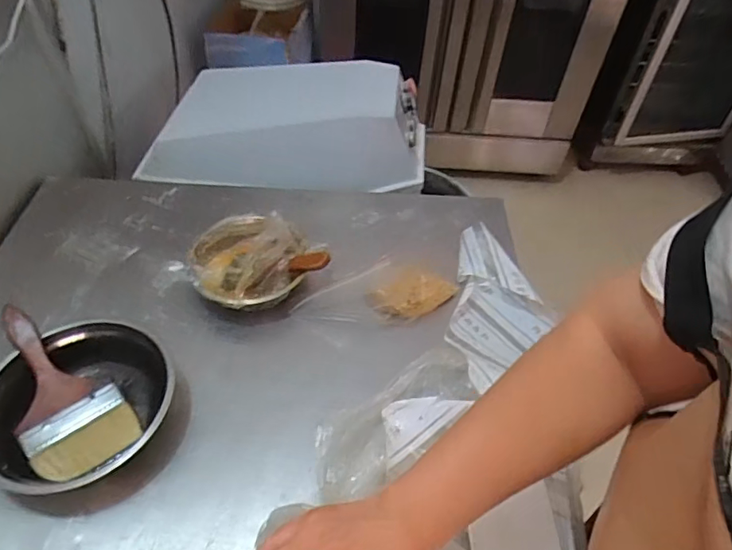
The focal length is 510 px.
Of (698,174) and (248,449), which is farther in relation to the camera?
(698,174)

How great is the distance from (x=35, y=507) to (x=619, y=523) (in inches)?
21.42

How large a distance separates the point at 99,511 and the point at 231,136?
703 millimetres

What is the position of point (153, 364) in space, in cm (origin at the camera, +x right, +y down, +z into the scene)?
(-25.7, 10.8, 62.3)

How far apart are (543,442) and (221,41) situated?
1555mm

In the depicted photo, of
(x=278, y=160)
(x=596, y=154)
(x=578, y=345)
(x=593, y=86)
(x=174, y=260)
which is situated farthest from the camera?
(x=596, y=154)

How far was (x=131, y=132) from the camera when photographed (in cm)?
127.8

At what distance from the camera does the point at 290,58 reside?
163.5cm

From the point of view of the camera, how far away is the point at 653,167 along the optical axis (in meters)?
2.137

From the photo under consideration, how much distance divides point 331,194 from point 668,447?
2.227 ft

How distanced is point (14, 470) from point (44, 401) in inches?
2.92

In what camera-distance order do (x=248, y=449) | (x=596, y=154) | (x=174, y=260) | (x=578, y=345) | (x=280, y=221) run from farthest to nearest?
(x=596, y=154)
(x=174, y=260)
(x=280, y=221)
(x=248, y=449)
(x=578, y=345)

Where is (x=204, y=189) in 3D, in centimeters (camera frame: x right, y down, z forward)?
(-27.7, -14.6, 88.3)

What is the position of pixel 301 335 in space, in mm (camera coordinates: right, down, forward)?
(-89, 83, 705)

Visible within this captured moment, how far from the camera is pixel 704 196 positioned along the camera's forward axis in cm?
222.1

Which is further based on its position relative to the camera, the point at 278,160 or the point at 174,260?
the point at 278,160

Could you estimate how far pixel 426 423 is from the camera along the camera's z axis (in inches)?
21.21

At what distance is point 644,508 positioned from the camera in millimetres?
300

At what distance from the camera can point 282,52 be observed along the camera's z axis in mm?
1606

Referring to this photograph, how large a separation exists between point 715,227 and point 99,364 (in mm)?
635

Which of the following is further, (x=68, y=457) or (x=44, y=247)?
(x=44, y=247)

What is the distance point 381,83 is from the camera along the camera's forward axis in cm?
111.9

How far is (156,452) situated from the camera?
576 mm
